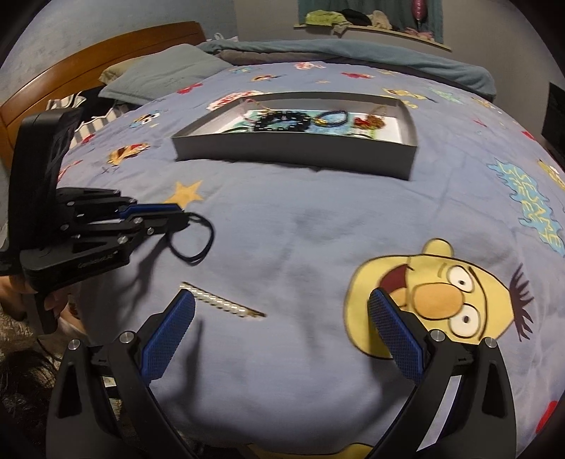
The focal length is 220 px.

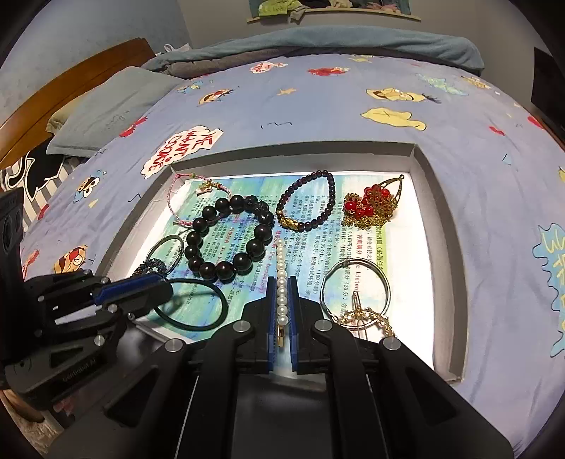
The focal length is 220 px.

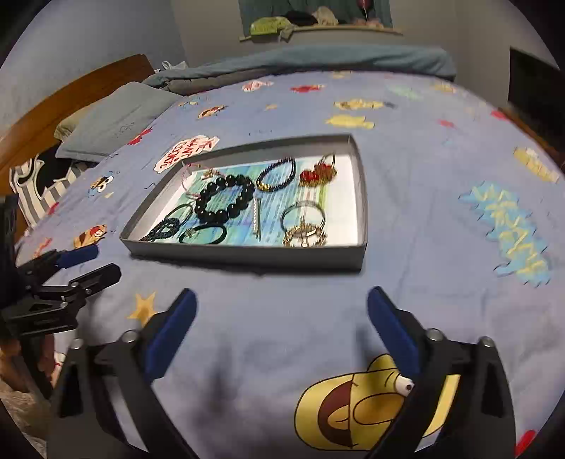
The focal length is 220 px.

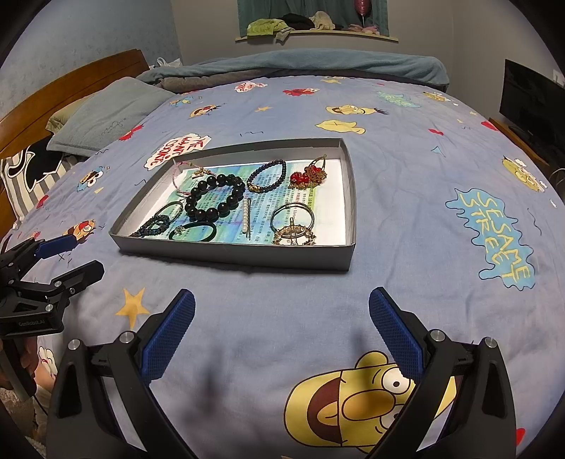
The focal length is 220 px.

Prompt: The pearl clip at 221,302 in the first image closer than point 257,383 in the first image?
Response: nope

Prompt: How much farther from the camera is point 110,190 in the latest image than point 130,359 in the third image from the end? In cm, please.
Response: 24.0 cm

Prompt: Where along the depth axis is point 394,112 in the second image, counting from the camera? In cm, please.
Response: 27.6 cm

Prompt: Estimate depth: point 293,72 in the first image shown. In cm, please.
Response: 66.7 cm

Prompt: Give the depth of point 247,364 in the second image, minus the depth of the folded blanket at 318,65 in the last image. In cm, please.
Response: -79.2 cm

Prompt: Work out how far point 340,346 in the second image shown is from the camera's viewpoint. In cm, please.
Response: 6.7 cm

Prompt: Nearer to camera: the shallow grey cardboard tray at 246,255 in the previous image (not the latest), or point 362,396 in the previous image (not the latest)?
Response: point 362,396 in the previous image (not the latest)

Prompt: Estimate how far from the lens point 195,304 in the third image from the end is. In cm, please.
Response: 15.6 cm

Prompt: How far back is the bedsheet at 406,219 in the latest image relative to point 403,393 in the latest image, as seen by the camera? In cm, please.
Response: 10.1 cm

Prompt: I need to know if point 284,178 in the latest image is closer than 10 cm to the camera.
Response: nope

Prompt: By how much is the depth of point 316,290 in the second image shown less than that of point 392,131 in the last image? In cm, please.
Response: 21.8 cm

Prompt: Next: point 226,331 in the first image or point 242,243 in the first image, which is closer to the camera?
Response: point 226,331 in the first image

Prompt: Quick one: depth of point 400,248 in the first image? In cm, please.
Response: 12.7 cm

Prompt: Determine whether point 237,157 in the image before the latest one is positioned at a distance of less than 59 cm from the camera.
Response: yep

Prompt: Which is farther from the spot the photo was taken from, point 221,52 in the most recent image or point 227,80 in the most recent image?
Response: point 221,52 in the most recent image

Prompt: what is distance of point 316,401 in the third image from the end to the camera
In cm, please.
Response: 9.4 cm

